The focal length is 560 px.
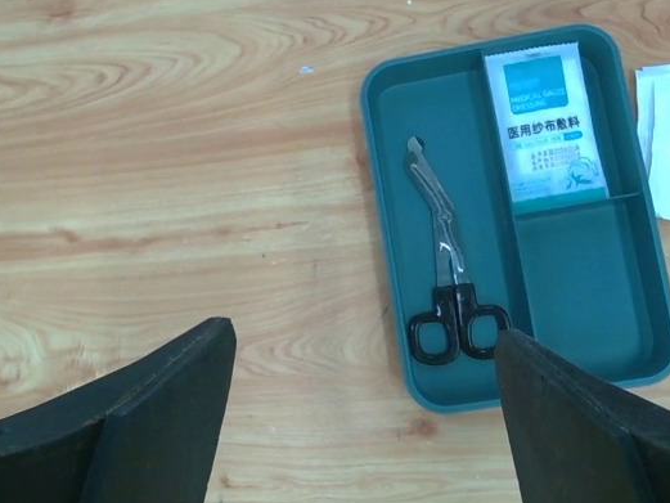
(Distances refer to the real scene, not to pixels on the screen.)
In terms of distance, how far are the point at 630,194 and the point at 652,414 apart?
268 mm

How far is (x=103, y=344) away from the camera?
14.92 inches

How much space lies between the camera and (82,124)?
1.319 feet

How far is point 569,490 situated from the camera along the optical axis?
91 mm

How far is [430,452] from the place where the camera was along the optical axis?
33.6cm

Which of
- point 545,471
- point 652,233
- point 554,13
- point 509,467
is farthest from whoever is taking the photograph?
point 554,13

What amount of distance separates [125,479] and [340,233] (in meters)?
0.284

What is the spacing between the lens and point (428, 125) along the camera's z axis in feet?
1.186

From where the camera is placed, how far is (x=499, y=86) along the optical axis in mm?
341

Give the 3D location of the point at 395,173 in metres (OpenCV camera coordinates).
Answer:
(0.040, -0.051, 0.361)

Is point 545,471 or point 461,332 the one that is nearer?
point 545,471

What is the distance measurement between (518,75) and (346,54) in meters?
0.115

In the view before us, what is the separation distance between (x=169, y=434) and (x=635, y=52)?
1.209ft

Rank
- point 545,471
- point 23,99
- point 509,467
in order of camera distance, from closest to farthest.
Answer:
point 545,471
point 509,467
point 23,99

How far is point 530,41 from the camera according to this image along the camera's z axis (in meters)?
0.334

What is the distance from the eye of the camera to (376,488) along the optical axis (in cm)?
33.9

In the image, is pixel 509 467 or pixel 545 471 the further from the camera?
pixel 509 467

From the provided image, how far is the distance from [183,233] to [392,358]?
0.163m

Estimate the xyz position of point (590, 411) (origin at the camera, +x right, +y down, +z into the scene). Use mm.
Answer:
(41, 25, 85)

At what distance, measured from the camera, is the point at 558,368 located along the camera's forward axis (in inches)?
4.10

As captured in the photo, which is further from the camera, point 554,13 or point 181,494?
point 554,13

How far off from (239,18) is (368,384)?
264 millimetres

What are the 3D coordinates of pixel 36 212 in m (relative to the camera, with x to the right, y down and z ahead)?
(-0.208, -0.027, 0.399)
